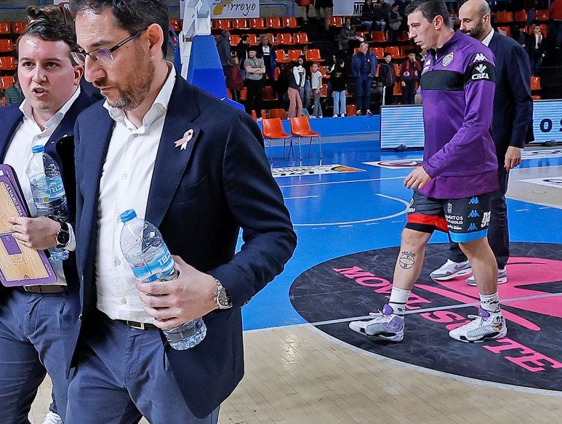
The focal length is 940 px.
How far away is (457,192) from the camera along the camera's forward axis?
558 centimetres

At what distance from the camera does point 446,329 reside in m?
6.05

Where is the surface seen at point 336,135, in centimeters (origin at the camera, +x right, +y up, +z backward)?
(124, 164, -2061)

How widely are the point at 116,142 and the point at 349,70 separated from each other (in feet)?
67.2

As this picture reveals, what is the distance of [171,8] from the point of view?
1085 inches

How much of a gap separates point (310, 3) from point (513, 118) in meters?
20.7

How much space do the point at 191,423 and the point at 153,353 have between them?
22 centimetres

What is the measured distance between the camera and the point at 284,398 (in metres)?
5.01

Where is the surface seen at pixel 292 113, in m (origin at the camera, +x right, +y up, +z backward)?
(0.28, 2.03, -20.05)

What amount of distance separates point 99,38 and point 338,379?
3.17 m

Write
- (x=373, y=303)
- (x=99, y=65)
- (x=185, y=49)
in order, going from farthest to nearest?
(x=185, y=49) → (x=373, y=303) → (x=99, y=65)

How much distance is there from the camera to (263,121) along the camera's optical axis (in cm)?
1844

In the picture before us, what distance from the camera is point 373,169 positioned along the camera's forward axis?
15.2 metres

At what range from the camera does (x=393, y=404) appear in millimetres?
4813

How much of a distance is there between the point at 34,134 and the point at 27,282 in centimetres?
57

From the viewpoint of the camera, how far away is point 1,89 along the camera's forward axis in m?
23.6

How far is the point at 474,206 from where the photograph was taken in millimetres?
5547

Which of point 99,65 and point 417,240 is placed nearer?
point 99,65

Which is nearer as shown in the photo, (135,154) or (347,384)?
(135,154)

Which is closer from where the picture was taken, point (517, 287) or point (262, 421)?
point (262, 421)

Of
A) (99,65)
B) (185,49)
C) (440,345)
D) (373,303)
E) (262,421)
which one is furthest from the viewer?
(185,49)

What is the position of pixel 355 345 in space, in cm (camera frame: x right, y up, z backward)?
(47, -83, -585)

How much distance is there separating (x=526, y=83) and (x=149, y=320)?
15.2ft
